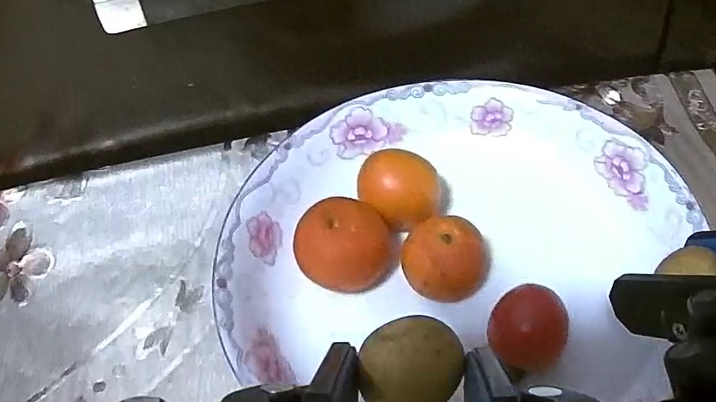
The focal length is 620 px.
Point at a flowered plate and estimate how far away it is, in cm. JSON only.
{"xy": [624, 171], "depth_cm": 24.2}
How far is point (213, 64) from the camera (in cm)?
25.6
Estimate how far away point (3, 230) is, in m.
0.250
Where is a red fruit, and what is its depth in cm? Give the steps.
Position in the image: (527, 326)
Edges: (491, 311), (567, 345)
Apparent size = √((567 - 491)² + (345 - 311)²) = 83 px
Actual size ≈ 2.8 cm
Depth = focal length · actual size / apparent size = 620 · 2.8 / 83 = 20.9 cm
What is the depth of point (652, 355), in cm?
20.0
